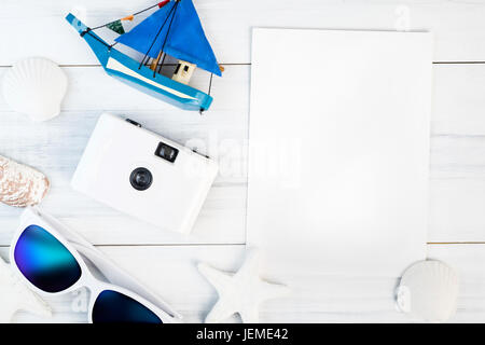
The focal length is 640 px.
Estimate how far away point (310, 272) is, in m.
0.57
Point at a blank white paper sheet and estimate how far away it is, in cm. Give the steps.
Position in the image: (340, 149)
Edge pixels: (337, 274), (342, 30)
Apparent size = sqrt((342 - 337)**2 + (274 - 30)**2) = 244 px
Physical size ~ 21.2 cm
Distance from the camera = focal length * physical size / apparent size = 640 * 21.2 / 244 = 55.6 cm
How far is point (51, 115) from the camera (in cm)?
54.6
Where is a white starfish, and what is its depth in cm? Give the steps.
Position in the image: (240, 290)
Edge pixels: (219, 295), (285, 286)
Apparent size = sqrt((285 - 219)**2 + (295 - 286)**2) = 67 px
Physical size ~ 5.7 cm
Distance from the camera = focal length * physical size / apparent size = 640 * 5.7 / 67 = 54.4 cm
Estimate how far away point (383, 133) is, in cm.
55.9
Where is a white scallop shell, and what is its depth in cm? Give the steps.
Position in the image: (429, 291)
Edge pixels: (397, 302), (458, 280)
Apparent size = sqrt((458 - 397)**2 + (302 - 280)**2) = 65 px
Physical size ~ 5.6 cm
Distance from the camera = focal length * physical size / apparent size = 640 * 5.6 / 65 = 55.1 cm
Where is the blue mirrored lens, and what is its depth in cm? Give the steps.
Position in the image: (121, 309)
Edge pixels: (94, 304), (158, 317)
Apparent size = sqrt((158 - 94)**2 + (317 - 304)**2) = 65 px
Physical size ~ 5.7 cm
Distance from the camera = focal length * physical size / apparent size = 640 * 5.7 / 65 = 56.1 cm
